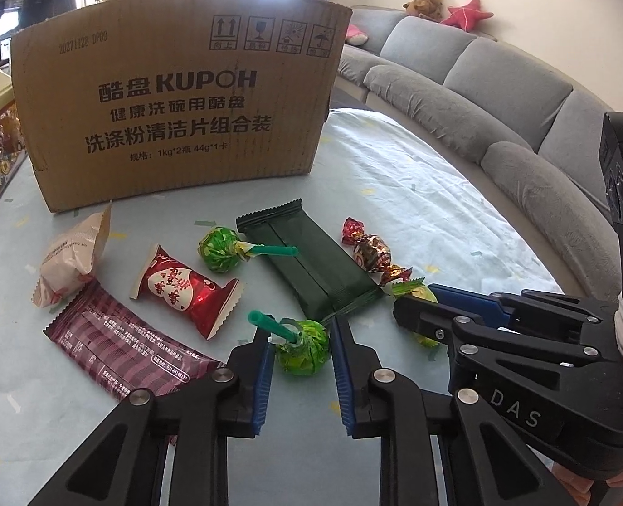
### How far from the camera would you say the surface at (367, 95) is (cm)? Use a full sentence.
The range from the camera to the surface at (367, 95) is 115.1 centimeters.

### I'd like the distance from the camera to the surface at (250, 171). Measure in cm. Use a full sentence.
In camera coordinates, the surface at (250, 171) has a depth of 21.1 centimeters.

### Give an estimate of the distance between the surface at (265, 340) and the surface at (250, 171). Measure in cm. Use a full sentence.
The surface at (265, 340) and the surface at (250, 171) are 15.3 centimeters apart.

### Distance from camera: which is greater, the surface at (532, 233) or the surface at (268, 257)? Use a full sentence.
Comparing the surface at (532, 233) with the surface at (268, 257), the object at greater depth is the surface at (532, 233).

